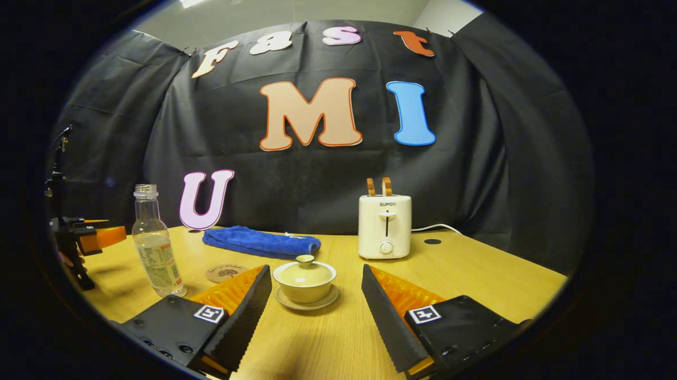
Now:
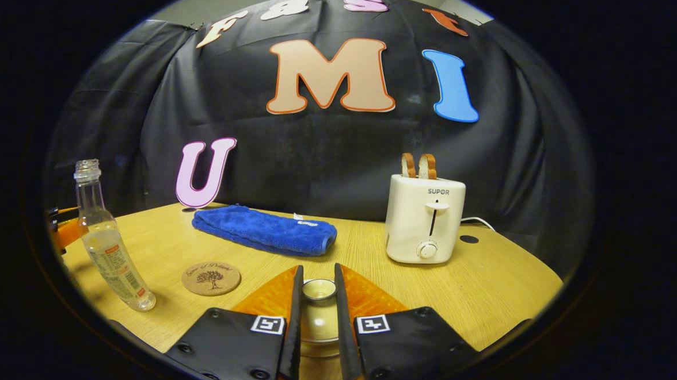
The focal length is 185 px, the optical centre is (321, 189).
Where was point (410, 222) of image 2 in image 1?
[372, 229]
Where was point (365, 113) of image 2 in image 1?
[339, 147]
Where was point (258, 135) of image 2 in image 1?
[252, 167]
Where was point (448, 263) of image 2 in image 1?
[408, 257]
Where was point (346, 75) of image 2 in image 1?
[322, 115]
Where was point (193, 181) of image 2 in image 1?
[196, 207]
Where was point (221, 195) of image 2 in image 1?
[222, 219]
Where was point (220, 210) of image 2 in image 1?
[225, 229]
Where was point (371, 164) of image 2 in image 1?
[346, 189]
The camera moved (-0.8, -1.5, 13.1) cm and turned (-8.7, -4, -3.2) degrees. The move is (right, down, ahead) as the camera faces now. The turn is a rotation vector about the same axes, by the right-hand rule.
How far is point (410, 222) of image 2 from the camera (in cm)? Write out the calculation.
Match in image 1: (372, 229)
Lens distortion: too large to triangulate
Depth ≈ 27.6 cm
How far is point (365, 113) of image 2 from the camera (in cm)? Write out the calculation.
Match in image 1: (339, 147)
Lens distortion: too large to triangulate
Depth ≈ 48.1 cm
